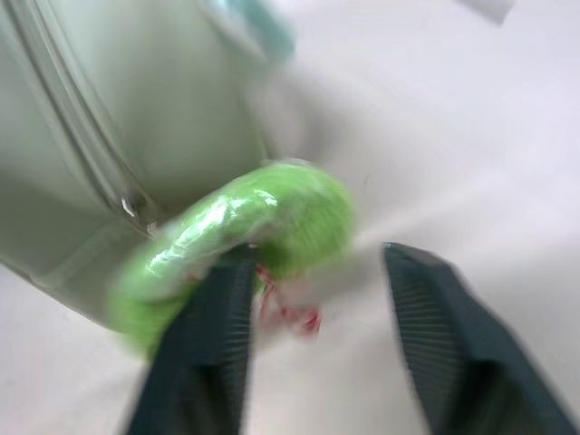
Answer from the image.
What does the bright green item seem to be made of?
It seems to be made of a smooth, shiny material such as plastic.
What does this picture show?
A blurry close-up shows two dark gripper fingers near a curved, glossy green item with a bit of red attached, beside a grey-green object on a pale surface.
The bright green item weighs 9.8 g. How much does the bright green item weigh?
The bright green item weighs 9.8 g.
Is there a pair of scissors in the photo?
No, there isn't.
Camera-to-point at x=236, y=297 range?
~7.1 cm
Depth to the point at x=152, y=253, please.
~8.8 cm
